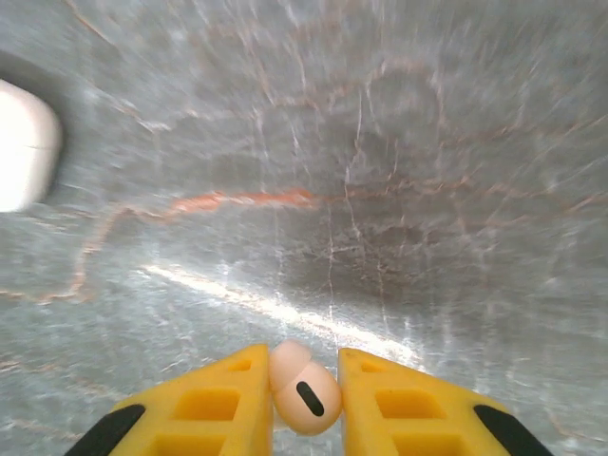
The Euclidean distance from the spot at (369, 325) to the table at (399, 171) measures 0.055 m.
As the crow flies, the spot at (370, 389) to the salmon-pink earbud at (304, 385) is 0.020 m.
Measured from the camera, the salmon-pink earbud at (304, 385) is 0.085 m away.
Measured from the camera, the spot at (474, 280) is 0.124 m away.
The Euclidean distance from the spot at (468, 42) to the spot at (50, 231) measures 0.164 m.
The camera is separated from the table at (399, 171) by 0.121 m.
